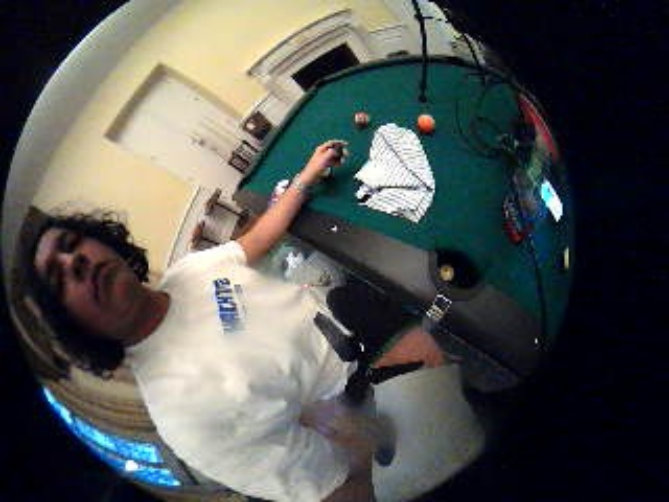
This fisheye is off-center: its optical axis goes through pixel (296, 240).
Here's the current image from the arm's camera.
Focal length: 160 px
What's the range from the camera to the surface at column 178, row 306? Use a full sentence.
The z-distance from the camera to the surface at column 178, row 306 is 28.3 cm.

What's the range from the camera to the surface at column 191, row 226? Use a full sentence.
The z-distance from the camera to the surface at column 191, row 226 is 223.1 cm.

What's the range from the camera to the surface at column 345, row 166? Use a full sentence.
The z-distance from the camera to the surface at column 345, row 166 is 51.2 cm.

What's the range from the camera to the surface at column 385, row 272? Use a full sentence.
The z-distance from the camera to the surface at column 385, row 272 is 30.2 cm.

